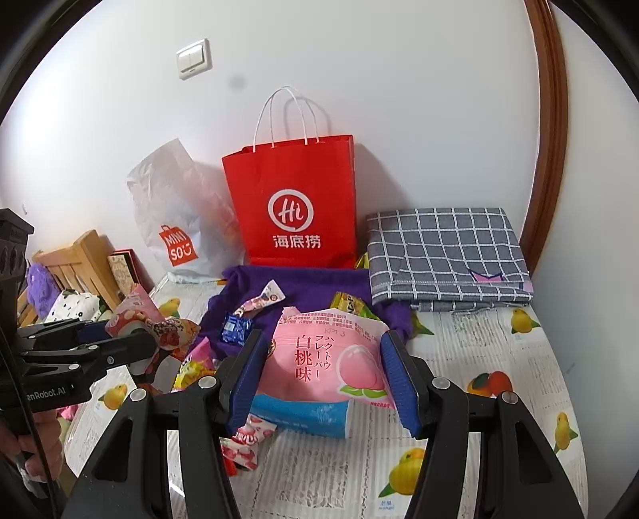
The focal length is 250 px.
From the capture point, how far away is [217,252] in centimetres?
48.7

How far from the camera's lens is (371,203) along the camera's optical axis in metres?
0.52

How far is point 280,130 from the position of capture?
43.8 centimetres

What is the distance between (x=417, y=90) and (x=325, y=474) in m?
0.63

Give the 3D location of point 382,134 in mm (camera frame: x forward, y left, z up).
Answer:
(425, -115, 272)

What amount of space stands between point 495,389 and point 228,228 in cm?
57.5

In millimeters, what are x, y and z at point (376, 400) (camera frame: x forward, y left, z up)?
(92, -22, -54)

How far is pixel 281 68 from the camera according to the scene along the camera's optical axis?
356mm

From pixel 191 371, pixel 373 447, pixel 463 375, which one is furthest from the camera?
pixel 463 375

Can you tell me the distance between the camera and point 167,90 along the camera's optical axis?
0.38 metres

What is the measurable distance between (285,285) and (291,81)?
41.6 centimetres

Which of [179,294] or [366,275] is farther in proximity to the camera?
[179,294]

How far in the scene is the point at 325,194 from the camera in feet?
1.32

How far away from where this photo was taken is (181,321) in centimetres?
14.9

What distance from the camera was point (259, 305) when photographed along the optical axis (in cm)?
42.4

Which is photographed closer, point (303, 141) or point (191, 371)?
point (191, 371)

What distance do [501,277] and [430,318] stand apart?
0.581 ft
